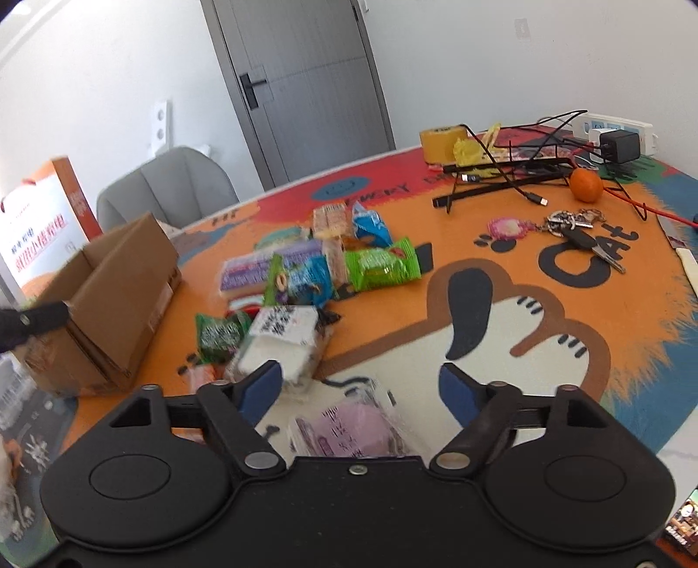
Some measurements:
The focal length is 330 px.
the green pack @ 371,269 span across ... 0.031 m.
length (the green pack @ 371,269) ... 0.056 m.
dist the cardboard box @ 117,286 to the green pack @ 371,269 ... 0.238 m.
